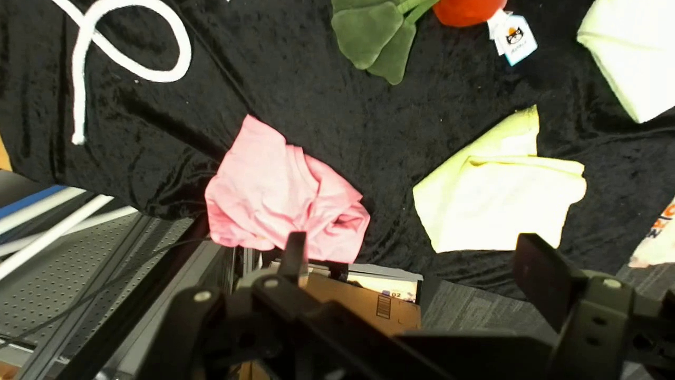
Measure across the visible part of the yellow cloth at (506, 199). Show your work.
Real size ≈ 20.1 cm
Endpoints: (434, 250), (563, 160)
Apparent size = √((563 − 434)² + (250 − 160)²) = 157 px
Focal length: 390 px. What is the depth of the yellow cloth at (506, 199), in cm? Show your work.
Depth = focal length × real size / apparent size = 390 × 20.1 / 157 = 49.9 cm
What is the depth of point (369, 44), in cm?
41.9
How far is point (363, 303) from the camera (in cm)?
103.7
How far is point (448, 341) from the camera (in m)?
0.094
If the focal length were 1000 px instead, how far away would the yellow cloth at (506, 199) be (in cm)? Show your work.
Depth = focal length × real size / apparent size = 1000 × 20.1 / 157 = 128.0 cm
